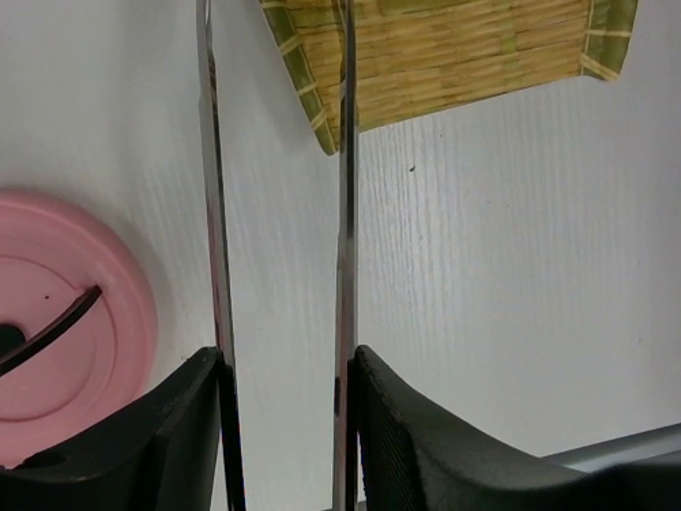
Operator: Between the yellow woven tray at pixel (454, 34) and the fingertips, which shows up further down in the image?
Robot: the fingertips
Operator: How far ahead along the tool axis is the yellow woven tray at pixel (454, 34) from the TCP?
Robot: 13.0cm
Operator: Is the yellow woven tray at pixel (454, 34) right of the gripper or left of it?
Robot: right
